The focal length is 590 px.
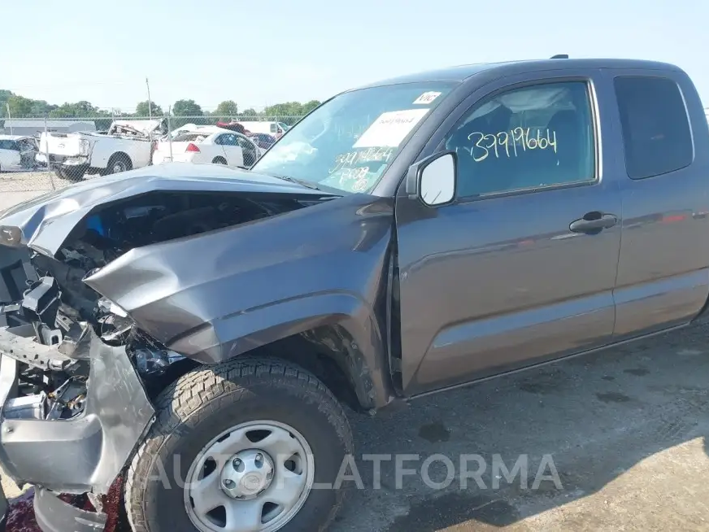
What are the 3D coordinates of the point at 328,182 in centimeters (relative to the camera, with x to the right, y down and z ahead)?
(-13, -41, 287)

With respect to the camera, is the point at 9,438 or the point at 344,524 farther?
the point at 344,524

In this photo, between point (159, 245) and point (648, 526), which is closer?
point (159, 245)

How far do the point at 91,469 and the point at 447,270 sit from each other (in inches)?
63.2

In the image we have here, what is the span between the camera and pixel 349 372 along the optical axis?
8.26ft

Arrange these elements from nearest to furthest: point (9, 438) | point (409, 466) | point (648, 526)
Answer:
point (9, 438)
point (648, 526)
point (409, 466)

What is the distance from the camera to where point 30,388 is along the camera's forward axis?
2.60 m

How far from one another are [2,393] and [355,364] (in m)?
1.41

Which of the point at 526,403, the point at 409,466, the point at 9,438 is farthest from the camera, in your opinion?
the point at 526,403

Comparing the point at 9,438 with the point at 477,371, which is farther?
the point at 477,371

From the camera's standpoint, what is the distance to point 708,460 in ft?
10.3

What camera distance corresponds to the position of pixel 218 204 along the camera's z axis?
8.58 ft

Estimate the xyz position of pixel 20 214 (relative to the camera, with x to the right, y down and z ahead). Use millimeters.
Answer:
(-1440, -223, 2523)

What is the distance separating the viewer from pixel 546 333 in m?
2.93

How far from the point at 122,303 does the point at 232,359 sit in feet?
1.60

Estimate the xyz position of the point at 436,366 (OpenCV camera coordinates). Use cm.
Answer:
(37, 45, 266)

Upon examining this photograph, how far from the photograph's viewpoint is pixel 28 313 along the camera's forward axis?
8.89ft

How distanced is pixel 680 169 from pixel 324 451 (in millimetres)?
2501

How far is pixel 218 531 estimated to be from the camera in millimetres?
2293

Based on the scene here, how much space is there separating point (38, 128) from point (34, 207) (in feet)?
98.7

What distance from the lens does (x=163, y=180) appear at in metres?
2.29

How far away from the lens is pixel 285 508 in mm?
2397

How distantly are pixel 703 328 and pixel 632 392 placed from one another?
64.6 inches
